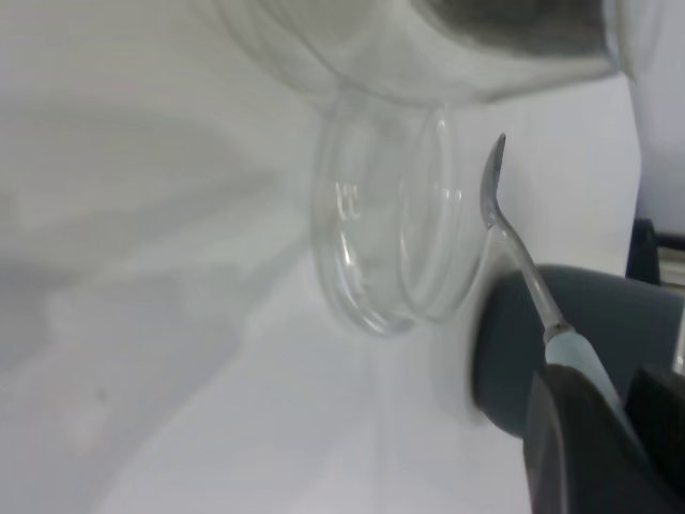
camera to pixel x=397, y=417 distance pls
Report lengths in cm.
26.6

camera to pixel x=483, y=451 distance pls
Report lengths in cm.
37.7

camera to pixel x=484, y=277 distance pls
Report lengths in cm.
33.3

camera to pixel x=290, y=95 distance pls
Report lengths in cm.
17.2

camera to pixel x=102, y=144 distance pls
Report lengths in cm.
12.4

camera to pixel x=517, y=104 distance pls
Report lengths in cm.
34.4

